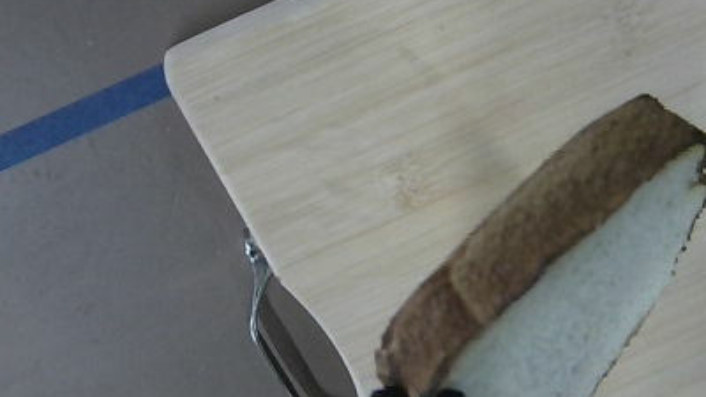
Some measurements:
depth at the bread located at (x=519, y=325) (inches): 6.0
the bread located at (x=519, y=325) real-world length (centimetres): 7.0
